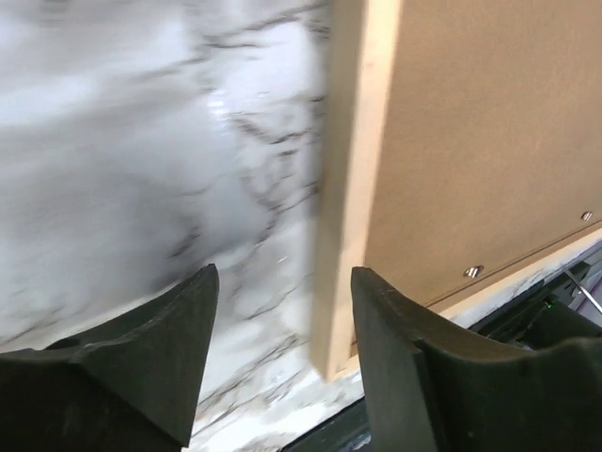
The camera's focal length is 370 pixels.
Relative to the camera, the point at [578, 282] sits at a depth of 45.1 cm.
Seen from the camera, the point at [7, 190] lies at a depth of 10.6 cm.
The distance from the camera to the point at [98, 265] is 13.1 cm.
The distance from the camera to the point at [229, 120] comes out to 13.0 cm.
